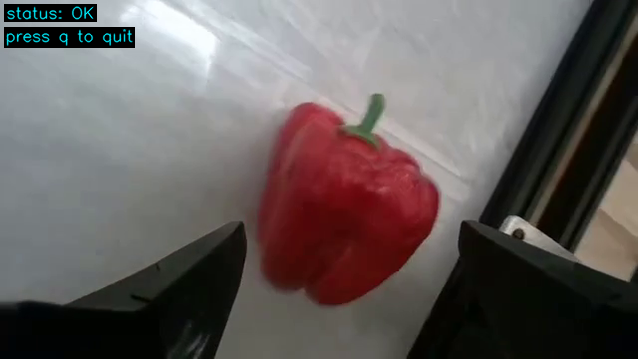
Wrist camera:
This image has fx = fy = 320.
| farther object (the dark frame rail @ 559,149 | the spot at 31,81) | dark frame rail @ 559,149 |
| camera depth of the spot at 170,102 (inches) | 6 |
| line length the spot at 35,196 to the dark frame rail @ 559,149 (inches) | 12 |
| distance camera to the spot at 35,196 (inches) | 6 |
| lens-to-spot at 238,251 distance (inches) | 4 |
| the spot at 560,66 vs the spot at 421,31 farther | spot at 560,66 |
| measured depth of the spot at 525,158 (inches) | 9 |
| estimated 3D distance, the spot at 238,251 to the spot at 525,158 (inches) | 8 |
